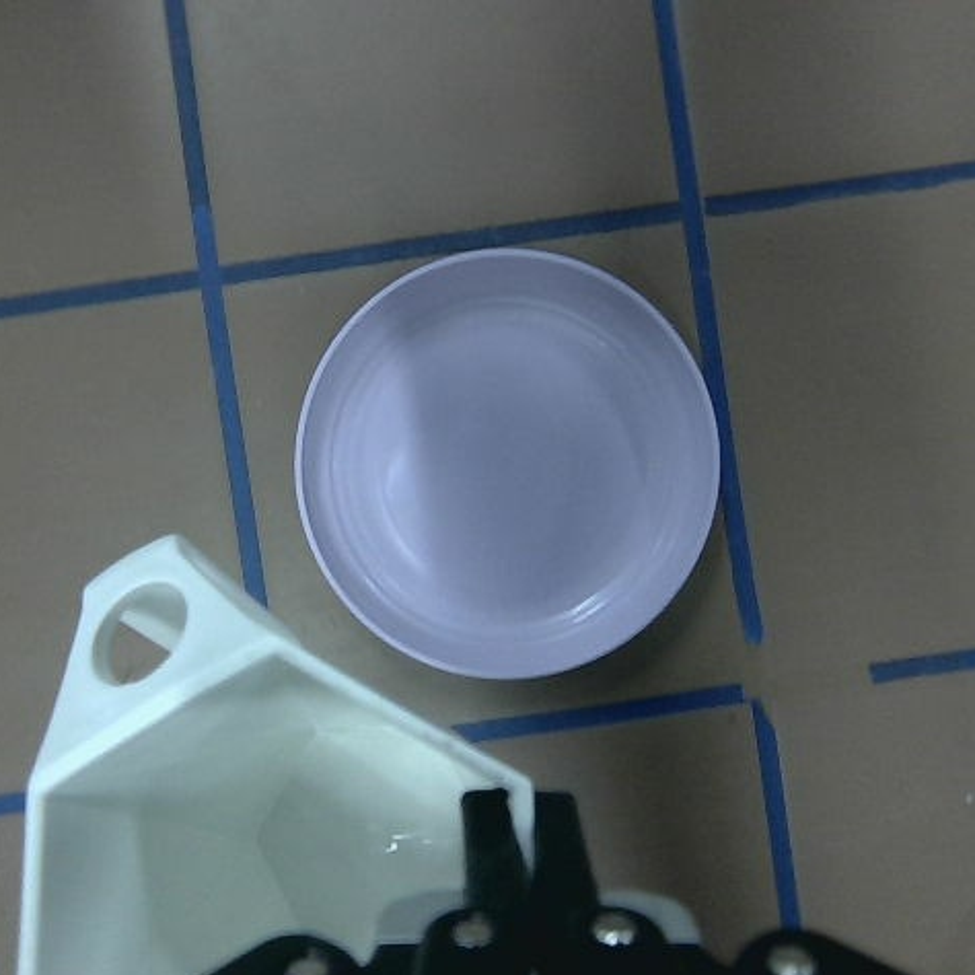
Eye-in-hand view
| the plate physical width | 0.201 metres |
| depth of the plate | 0.468 metres |
